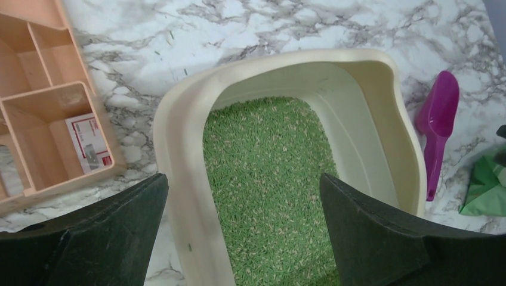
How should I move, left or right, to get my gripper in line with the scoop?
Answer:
Right.
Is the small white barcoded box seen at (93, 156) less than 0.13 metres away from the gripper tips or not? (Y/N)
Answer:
N.
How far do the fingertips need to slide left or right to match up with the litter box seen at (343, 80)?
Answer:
Right 0.119 metres.
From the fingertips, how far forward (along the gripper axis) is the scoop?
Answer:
0.239 metres.
